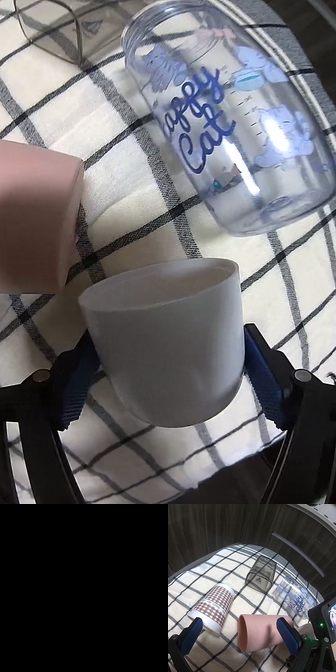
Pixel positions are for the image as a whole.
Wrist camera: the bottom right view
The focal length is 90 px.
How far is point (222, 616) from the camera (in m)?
0.15
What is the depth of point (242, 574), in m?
0.27
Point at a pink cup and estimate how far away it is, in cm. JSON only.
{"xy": [259, 633], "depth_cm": 12.7}
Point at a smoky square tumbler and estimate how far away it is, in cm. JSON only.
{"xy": [261, 575], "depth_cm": 19.9}
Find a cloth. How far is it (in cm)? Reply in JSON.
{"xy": [175, 598], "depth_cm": 20.0}
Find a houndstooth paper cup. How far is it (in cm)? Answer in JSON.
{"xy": [214, 608], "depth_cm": 14.5}
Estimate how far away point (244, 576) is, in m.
0.26
